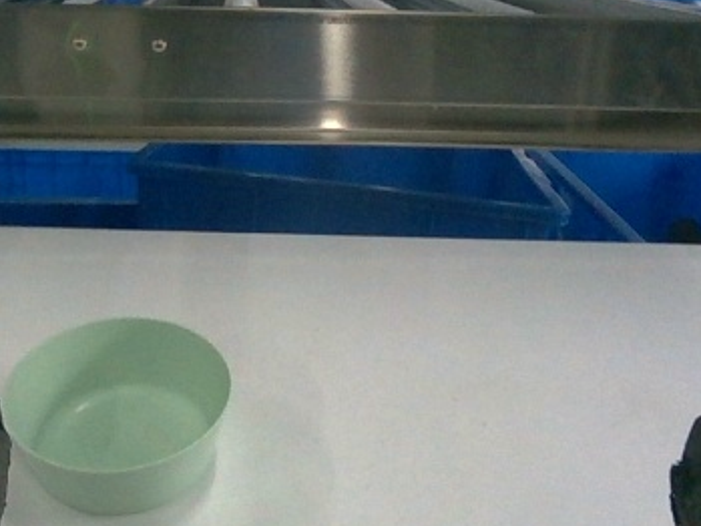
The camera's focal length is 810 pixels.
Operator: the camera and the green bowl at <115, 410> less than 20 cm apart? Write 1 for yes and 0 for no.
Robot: 0
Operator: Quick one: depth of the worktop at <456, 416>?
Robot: Seen from the camera, the worktop at <456, 416> lies at a depth of 48.9 cm.
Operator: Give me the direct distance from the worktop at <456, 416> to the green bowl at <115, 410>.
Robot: Measured in 3D, the distance from the worktop at <456, 416> to the green bowl at <115, 410> is 20.1 cm.
